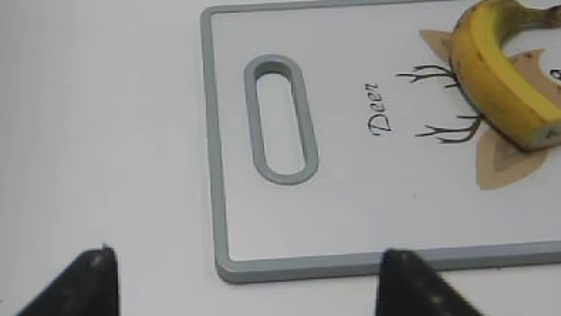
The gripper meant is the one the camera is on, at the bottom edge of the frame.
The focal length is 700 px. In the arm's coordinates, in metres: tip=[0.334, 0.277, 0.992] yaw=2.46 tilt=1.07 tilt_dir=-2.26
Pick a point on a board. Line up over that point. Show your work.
Board: at (344, 209)
Spot straight below the gripper: below the picture
Offset right in the picture: about 0.065 m
Offset up in the picture: about 0.175 m
Picture right, in the arm's axes = (cos(yaw), sin(yaw)) = (cos(2.46), sin(2.46)) = (-0.777, 0.630)
Picture up, in the arm's axes = (-sin(yaw), cos(yaw)) = (-0.630, -0.777)
Move = offset right * picture right + offset up * picture up = 0.065 * (-0.777, 0.630) + 0.175 * (-0.630, -0.777) = (-0.161, -0.095) m
Target = tip + move = (0.334, 0.277) + (-0.161, -0.095) = (0.173, 0.182) m
Length of the move = sqrt((-0.161)^2 + (-0.095)^2) = 0.187 m
Lined up before moving (within 0.02 m)? 0.187 >= 0.02, so no
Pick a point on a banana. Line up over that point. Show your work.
Banana: at (499, 74)
Spot straight below the gripper: below the picture
Offset right in the picture: about 0.165 m
Offset up in the picture: about 0.256 m
Picture right, in the arm's axes = (cos(yaw), sin(yaw)) = (cos(2.46), sin(2.46)) = (-0.777, 0.630)
Picture up, in the arm's axes = (-sin(yaw), cos(yaw)) = (-0.630, -0.777)
Move = offset right * picture right + offset up * picture up = 0.165 * (-0.777, 0.630) + 0.256 * (-0.630, -0.777) = (-0.289, -0.095) m
Target = tip + move = (0.334, 0.277) + (-0.289, -0.095) = (0.045, 0.182) m
Length of the move = sqrt((-0.289)^2 + (-0.095)^2) = 0.304 m
Lined up before moving (within 0.02 m)? 0.304 >= 0.02, so no
